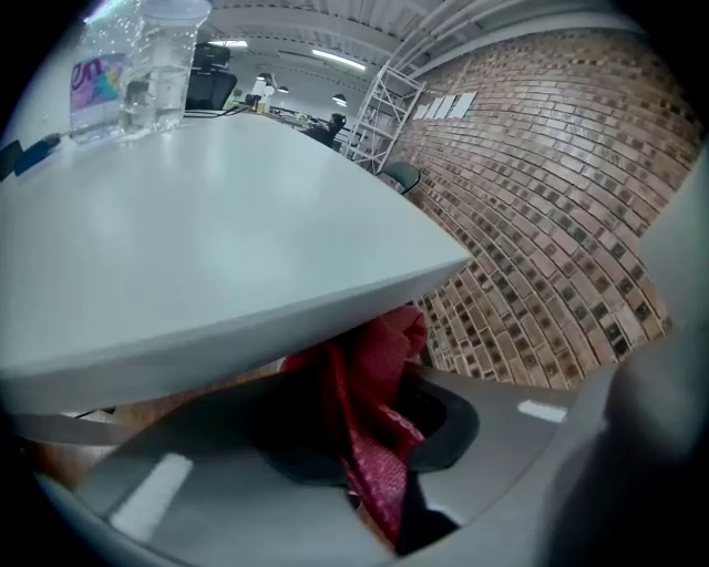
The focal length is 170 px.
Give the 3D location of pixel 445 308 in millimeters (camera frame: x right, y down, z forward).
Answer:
(499, 164, 873)

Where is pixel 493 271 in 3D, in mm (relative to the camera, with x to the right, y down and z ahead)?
(630, -34, 650)

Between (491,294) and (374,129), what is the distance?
2.56 meters

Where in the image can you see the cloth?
(382, 443)

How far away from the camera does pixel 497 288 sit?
61.6cm

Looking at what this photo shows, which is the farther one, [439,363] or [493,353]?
[439,363]

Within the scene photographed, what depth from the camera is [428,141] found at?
1.29m

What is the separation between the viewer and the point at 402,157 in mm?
1744

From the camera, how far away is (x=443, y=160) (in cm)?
107.3

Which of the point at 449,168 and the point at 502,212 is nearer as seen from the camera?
the point at 502,212

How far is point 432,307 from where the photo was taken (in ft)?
3.17

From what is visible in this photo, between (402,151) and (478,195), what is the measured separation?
151.0 cm

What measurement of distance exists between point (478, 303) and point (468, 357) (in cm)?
25.9

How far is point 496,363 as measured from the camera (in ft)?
1.76

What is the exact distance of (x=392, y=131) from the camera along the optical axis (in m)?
2.04

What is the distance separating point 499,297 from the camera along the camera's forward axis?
1.981 feet

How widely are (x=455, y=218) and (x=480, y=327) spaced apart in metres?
0.65

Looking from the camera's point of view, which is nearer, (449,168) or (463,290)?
(463,290)
